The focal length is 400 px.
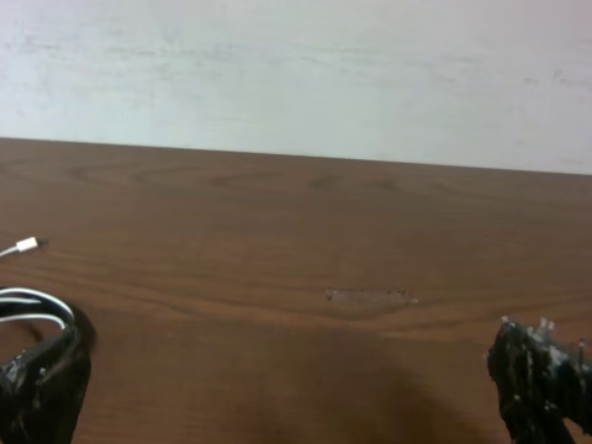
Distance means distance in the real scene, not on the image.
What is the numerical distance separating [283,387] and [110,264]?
20.6 centimetres

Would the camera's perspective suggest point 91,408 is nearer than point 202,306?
Yes

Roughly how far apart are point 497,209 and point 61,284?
0.487 metres

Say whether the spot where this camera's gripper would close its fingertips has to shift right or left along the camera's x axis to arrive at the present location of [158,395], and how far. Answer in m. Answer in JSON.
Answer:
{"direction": "left", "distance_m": 0.088}

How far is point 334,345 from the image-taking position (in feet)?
1.009

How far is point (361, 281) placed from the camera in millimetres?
371

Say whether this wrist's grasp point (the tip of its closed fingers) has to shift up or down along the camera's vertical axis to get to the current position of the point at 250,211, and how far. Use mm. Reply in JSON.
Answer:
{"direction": "up", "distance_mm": 47}

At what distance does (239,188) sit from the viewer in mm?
513

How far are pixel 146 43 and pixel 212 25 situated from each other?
9.8 centimetres

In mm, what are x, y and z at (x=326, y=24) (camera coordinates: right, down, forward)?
(39, -257, 517)

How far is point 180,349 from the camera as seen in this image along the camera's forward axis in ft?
0.969

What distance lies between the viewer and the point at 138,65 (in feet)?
1.813

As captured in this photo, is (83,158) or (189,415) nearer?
(189,415)

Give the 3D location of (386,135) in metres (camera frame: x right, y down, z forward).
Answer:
(0.132, -0.128, 0.591)

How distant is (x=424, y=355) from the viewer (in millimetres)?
303

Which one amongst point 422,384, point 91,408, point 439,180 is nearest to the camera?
point 91,408

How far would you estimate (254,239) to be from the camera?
16.49 inches

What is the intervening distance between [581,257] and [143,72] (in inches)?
23.05

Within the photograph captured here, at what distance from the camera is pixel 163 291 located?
346 millimetres

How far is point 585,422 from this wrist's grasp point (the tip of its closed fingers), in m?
0.058

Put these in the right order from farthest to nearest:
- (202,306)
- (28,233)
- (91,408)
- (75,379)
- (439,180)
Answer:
(439,180) → (28,233) → (202,306) → (91,408) → (75,379)

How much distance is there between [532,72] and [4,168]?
2.370 feet

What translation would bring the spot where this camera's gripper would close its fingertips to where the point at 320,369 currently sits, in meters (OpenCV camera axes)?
(0.020, 0.071, 0.193)

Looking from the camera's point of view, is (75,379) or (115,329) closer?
(75,379)

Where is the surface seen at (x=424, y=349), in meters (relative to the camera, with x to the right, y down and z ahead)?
(0.098, 0.098, 0.309)

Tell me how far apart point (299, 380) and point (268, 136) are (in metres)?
0.402

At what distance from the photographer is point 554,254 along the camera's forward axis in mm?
424
